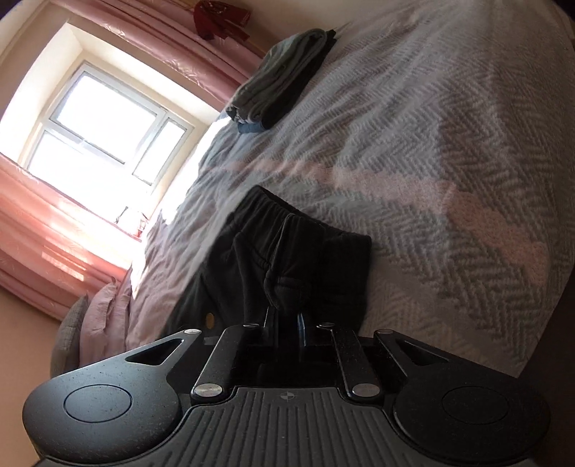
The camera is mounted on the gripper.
* **closest to lens, pixel (375,262) or pixel (441,240):** Pixel (441,240).
* **pixel (180,118) distance to camera:** 2.3 metres.
* **camera range to pixel (149,108):** 2.2 metres.
* **pixel (92,250) observed depth:** 1.6 metres.
* **closer to camera (pixel (335,240) vs pixel (151,144)):** Pixel (335,240).
